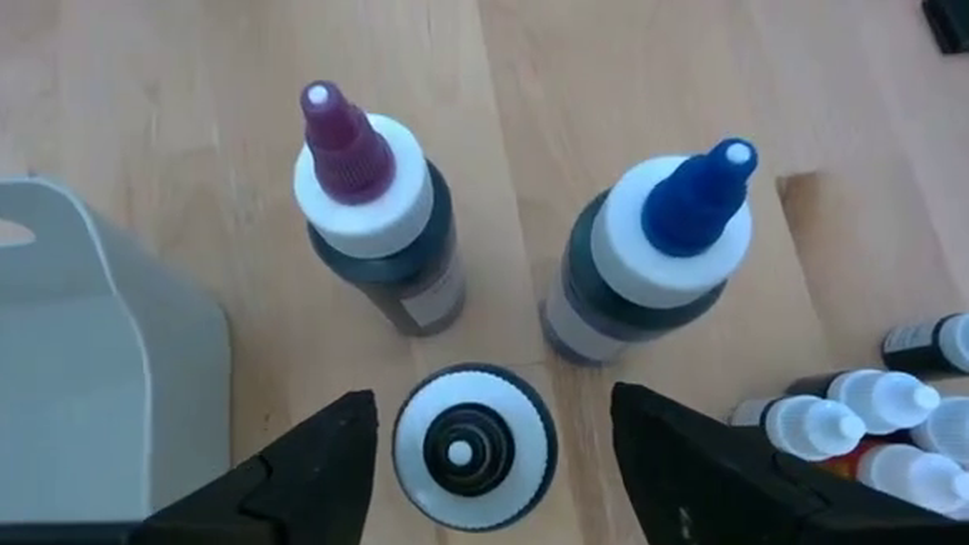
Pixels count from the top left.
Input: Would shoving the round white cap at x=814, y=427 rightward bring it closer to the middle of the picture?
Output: no
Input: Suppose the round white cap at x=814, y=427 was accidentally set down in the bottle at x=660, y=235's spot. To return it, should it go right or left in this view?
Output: right
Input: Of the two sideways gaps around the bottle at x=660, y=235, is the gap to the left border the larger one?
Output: yes
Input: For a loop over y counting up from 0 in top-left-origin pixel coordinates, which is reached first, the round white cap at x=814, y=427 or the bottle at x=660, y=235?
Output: the bottle
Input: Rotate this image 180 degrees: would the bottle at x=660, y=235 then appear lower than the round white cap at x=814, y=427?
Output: yes
